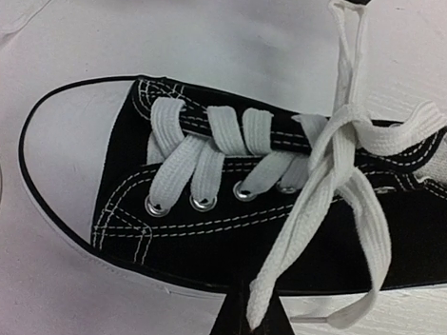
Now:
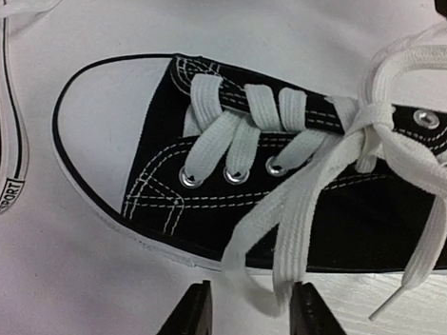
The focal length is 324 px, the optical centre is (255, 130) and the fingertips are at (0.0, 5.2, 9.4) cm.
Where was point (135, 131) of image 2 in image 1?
[99, 160]
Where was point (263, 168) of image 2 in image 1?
[231, 194]
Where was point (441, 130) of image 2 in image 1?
[418, 145]
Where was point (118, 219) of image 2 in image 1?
[88, 249]
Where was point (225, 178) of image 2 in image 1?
[192, 205]
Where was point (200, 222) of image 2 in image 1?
[169, 250]
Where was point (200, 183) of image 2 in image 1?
[166, 211]
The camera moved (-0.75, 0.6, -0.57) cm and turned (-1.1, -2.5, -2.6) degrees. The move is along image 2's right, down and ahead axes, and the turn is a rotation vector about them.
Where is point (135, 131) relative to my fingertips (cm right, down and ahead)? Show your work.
In image 1: (99, 160)
Lens distortion: too large to triangulate
Estimated depth ≈ 12.0 cm
Right of the camera ≈ -4.6 cm
Down from the camera ≈ 0.1 cm
From the fingertips = (right, down, depth) - fingertips = (-4.6, 0.1, 12.0) - (0.0, 5.2, 9.4) = (-4.6, -5.1, 2.6) cm
Is that point where the fingertips would close? no
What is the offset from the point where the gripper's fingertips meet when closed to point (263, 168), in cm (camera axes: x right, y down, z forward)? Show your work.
In image 1: (231, 194)
Lens distortion: small
With the camera's turn undone = (231, 194) rotated by (1.1, 2.5, 2.6) degrees = (243, 187)
Disparity in x = 243 - 263 = -20 px
Pixels from centre = 243 - 255 = -12 px
Depth = (focal length × move right - pixels from centre × move ahead) / disparity = (324 × (-0.75) - (-12) × (-0.57)) / (-20) = (-243 - 6.84) / (-20) = -249.84 / (-20) = 12.5 cm
Right of the camera = (x - centre x) × depth / focal length = (263 - 255) × 12.5 / 324 = 0.3 cm
Down from the camera = (y - centre y) × depth / focal length = (168 - 130) × 12.5 / 324 = 1.5 cm
From the fingertips = (right, down, depth) - fingertips = (0.3, 1.5, 12.5) - (0.0, 5.2, 9.4) = (0.3, -3.7, 3.1) cm
Is that point where the fingertips would close? no
